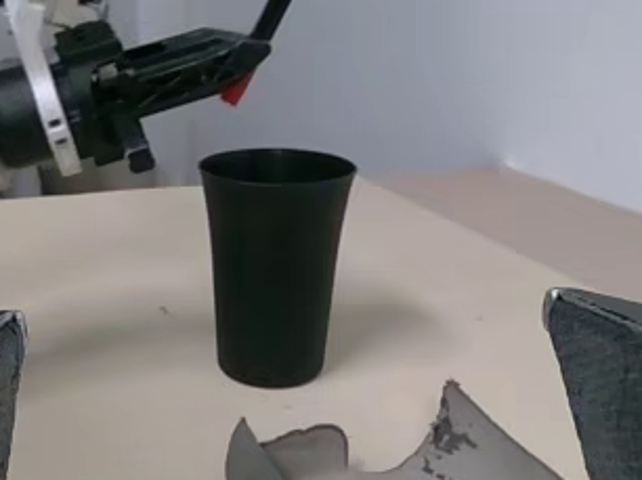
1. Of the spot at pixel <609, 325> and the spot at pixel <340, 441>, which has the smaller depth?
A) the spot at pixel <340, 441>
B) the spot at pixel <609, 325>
B)
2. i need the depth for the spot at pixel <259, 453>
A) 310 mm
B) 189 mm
A)
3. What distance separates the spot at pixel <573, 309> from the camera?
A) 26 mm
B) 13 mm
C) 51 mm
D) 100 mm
D)
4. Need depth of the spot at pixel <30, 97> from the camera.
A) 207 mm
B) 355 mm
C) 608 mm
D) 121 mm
B)
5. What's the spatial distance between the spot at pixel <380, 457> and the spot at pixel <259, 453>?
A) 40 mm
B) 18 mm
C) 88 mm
C)
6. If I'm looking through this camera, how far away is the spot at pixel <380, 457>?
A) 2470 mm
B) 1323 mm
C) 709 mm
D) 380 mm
D)
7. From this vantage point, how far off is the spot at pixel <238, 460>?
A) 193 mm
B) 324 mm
B)
